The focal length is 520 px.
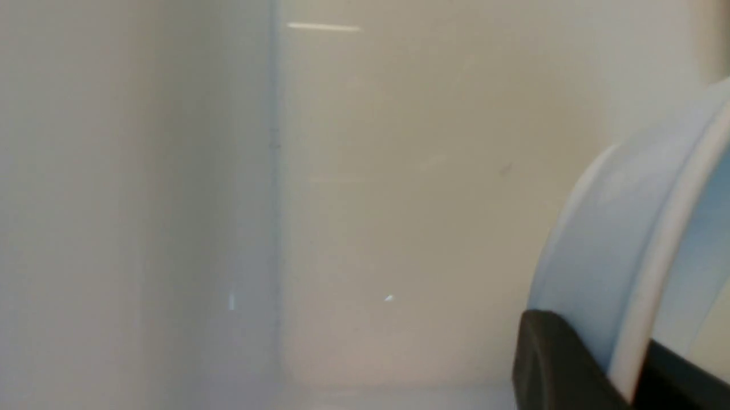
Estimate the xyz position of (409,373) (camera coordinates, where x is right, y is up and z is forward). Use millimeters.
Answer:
(16, -74, 241)

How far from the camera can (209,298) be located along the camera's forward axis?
233 mm

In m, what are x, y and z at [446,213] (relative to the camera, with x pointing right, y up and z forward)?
(0.033, 0.001, 0.244)

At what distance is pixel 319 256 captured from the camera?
0.239m

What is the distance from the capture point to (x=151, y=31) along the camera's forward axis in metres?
0.228

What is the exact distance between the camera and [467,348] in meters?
0.245

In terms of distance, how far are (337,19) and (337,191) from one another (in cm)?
8.0

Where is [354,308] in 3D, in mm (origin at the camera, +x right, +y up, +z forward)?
(-10, -44, 240)

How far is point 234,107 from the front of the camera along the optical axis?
0.233 metres

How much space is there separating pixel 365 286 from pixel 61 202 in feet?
0.451

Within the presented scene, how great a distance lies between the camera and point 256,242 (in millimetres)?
235

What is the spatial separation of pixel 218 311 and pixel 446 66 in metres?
0.155

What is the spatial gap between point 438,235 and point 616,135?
0.339 ft

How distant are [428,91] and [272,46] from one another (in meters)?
0.074

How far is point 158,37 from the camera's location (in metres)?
0.229

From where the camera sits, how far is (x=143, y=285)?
0.753 ft

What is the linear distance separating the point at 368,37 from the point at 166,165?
0.108 m

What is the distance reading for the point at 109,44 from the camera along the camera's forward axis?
22.6 centimetres
